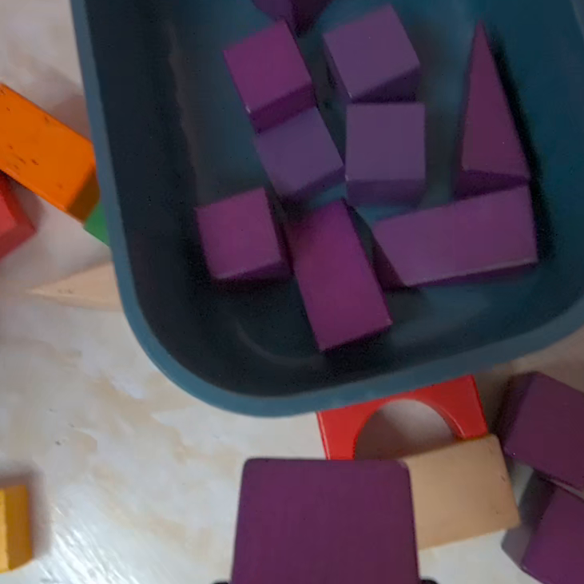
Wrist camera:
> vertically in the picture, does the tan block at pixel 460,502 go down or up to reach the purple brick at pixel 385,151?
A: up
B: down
A: up
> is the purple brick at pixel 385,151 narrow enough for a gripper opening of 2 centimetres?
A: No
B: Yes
A: No
